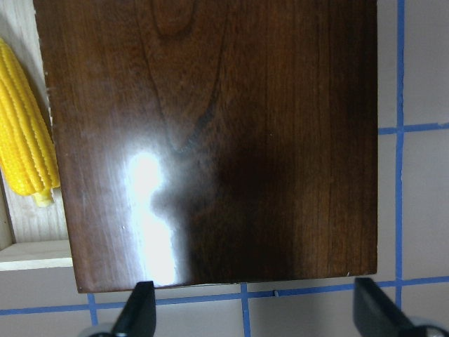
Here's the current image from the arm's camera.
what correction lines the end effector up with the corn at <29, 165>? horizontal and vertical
21.4 cm left / 4.3 cm up
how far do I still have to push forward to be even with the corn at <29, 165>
17.3 cm
